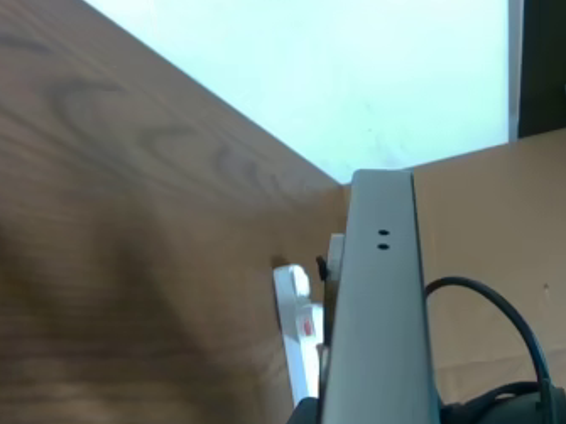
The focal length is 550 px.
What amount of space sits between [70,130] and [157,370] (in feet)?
0.657

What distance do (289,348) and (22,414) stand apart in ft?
1.319

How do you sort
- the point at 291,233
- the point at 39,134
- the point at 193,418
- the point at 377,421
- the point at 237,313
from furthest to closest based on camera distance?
the point at 291,233 > the point at 237,313 > the point at 193,418 > the point at 39,134 > the point at 377,421

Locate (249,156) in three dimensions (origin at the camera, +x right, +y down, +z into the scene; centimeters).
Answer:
(-4.1, -7.4, 75.1)

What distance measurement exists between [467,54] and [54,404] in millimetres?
571

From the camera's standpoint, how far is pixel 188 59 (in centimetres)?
61.0

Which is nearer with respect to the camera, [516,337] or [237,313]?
[237,313]

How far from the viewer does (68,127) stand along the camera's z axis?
438 millimetres

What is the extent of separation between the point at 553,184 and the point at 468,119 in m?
0.243

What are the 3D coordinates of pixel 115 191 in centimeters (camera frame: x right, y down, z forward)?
(-13.3, -1.6, 47.2)

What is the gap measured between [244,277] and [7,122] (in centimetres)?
32.4

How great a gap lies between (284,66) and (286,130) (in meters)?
0.199

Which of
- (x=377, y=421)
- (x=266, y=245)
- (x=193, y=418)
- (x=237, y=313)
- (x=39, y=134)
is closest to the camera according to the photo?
(x=377, y=421)

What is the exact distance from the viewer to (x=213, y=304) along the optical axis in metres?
0.574

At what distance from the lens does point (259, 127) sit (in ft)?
2.661

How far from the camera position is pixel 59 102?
1.434 ft

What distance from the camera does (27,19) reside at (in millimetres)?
427

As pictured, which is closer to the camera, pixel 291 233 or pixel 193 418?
pixel 193 418

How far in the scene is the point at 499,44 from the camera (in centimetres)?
64.8

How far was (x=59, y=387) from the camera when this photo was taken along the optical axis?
37.0 centimetres

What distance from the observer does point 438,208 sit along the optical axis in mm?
1060

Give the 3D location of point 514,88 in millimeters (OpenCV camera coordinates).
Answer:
(344, -184, 781)

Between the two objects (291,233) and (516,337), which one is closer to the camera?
(291,233)
